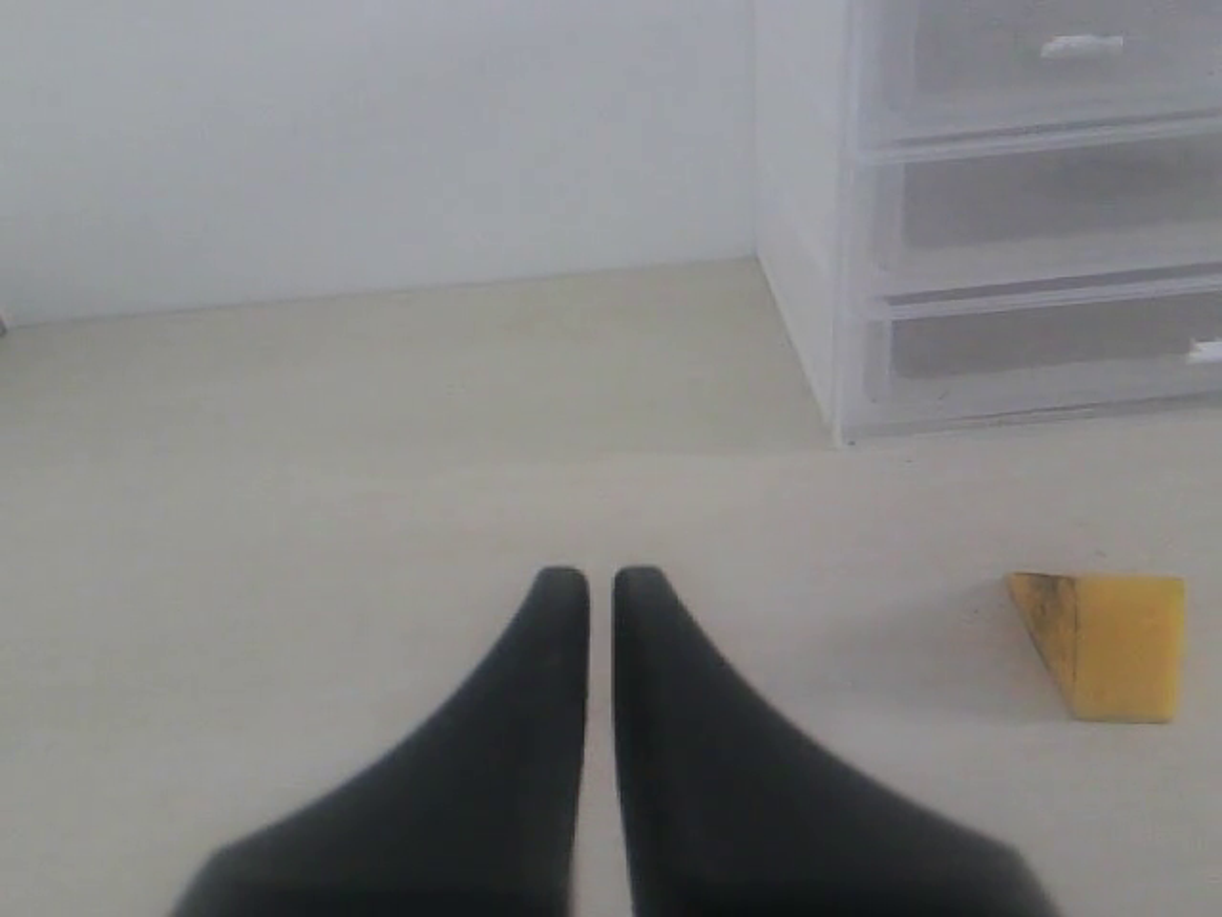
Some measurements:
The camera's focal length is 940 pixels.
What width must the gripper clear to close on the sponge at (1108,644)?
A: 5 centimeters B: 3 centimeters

A

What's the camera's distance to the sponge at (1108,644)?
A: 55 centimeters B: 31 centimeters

B

